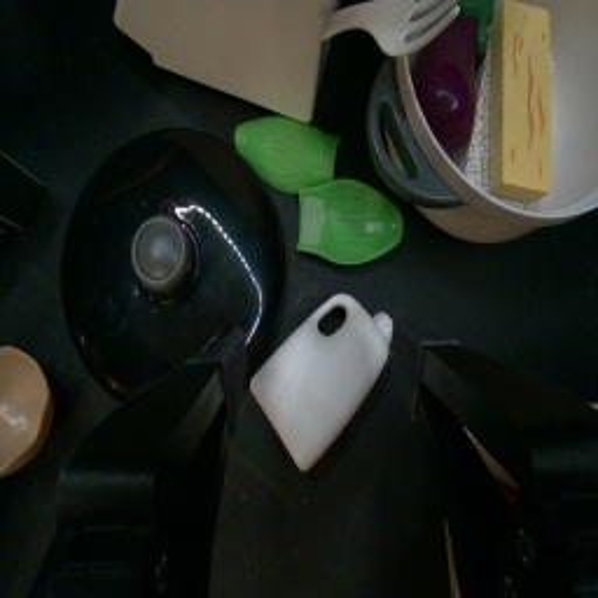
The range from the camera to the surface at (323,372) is 16.1 cm.
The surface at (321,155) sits 19.4 cm from the camera.
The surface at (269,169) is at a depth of 19.1 cm.
